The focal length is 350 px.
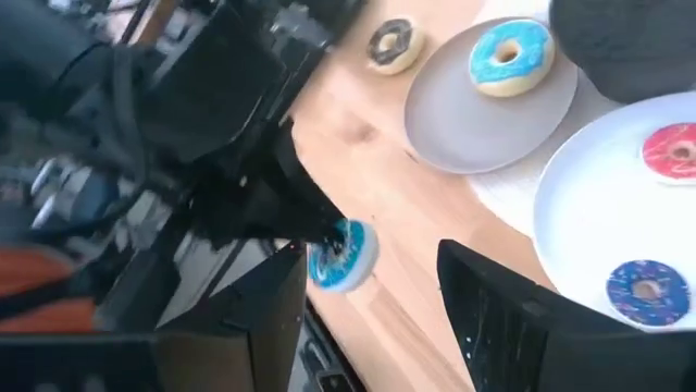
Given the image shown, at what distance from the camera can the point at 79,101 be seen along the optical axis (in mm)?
149

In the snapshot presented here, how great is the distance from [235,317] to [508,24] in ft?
1.368

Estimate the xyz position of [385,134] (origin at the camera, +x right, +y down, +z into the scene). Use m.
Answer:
(0.053, -0.082, 0.482)

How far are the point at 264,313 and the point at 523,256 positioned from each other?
324 mm

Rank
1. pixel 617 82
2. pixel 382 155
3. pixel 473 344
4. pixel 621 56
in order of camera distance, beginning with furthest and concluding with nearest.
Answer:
pixel 382 155 > pixel 617 82 > pixel 621 56 > pixel 473 344

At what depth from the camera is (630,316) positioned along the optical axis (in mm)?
253

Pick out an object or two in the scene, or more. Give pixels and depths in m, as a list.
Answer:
- grey plate [457,120]: 0.413 m
- chocolate donut [393,44]: 0.483 m

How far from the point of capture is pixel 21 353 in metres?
0.036

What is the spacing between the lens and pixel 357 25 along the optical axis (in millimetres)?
589

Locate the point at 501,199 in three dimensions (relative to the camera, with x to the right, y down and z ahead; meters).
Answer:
(0.157, 0.005, 0.355)

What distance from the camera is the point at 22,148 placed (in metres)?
0.155

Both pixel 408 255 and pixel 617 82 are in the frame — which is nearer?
pixel 617 82

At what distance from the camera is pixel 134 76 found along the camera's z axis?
15.0 centimetres

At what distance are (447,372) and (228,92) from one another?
0.330 meters

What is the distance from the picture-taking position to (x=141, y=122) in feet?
0.488

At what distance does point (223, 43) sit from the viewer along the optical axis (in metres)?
0.128

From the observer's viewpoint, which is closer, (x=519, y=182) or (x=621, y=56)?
(x=621, y=56)

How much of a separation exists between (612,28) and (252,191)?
284mm
